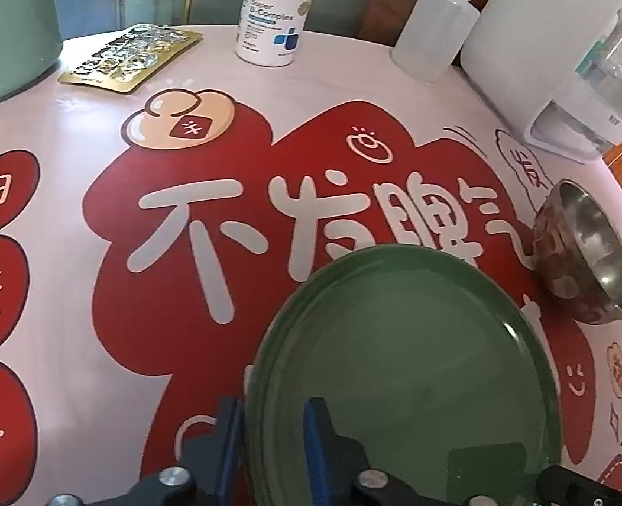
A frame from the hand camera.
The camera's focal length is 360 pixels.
Checking: how far is the surface at (379, 407) from my camera right now? No need to be exact.

14 cm

What depth does the camera see the surface at (68, 477) at? No need to be exact.

10 cm

In terms of distance to the camera, which is greater: the surface at (410, 112) or the surface at (429, 79)?

the surface at (429, 79)

